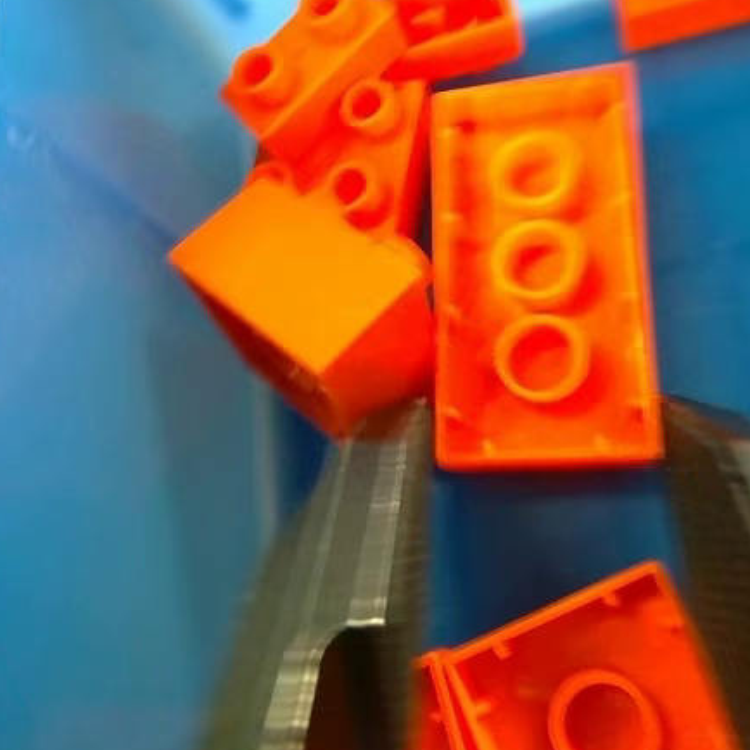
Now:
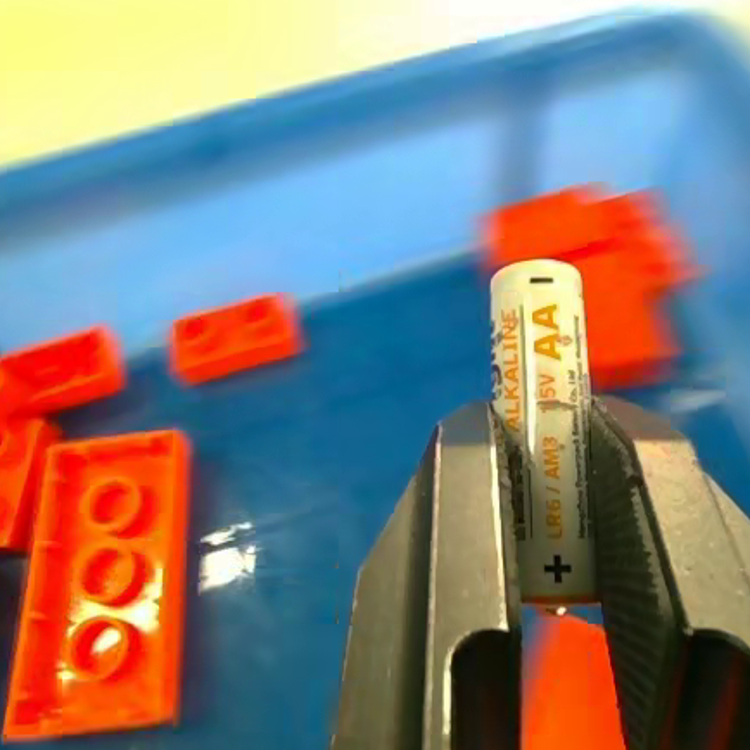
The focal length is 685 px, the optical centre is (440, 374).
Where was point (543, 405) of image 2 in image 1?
out of view
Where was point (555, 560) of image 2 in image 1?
out of view
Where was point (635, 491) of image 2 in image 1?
on the gripper
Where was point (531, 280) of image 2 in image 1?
out of view
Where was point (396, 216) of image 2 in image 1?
out of view
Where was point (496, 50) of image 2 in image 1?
out of view
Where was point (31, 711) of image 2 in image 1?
[447, 449]
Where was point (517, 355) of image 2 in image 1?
out of view
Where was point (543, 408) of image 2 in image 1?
out of view
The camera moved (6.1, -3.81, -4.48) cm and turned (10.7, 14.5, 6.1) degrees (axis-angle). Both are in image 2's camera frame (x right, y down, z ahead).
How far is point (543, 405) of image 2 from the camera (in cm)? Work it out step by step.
Same point in image 1: out of view, so can't triangulate
Depth ≈ 9.3 cm
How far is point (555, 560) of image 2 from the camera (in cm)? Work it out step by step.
Same point in image 1: out of view, so can't triangulate
Depth ≈ 8.5 cm
